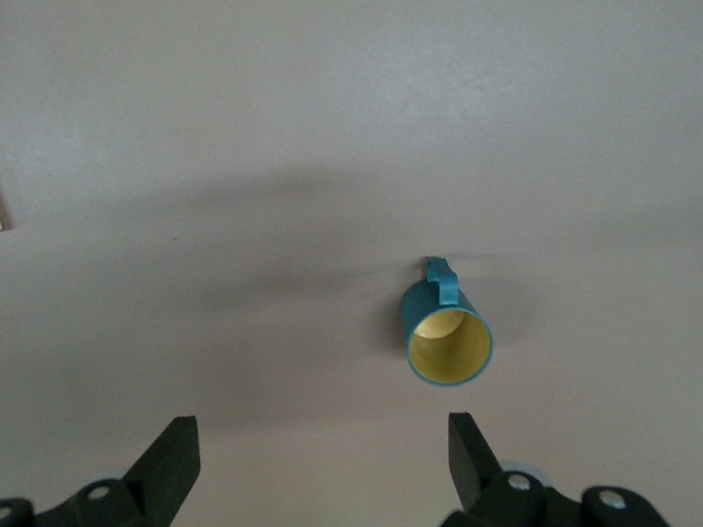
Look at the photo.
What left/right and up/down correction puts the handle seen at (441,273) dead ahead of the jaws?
Right by 9.6 cm, then up by 2.3 cm
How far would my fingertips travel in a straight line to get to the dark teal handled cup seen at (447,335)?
34.3 cm
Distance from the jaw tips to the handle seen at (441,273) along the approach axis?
24.4 cm
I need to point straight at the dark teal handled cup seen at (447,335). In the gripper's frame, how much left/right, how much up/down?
Right by 12.1 cm, then down by 5.8 cm
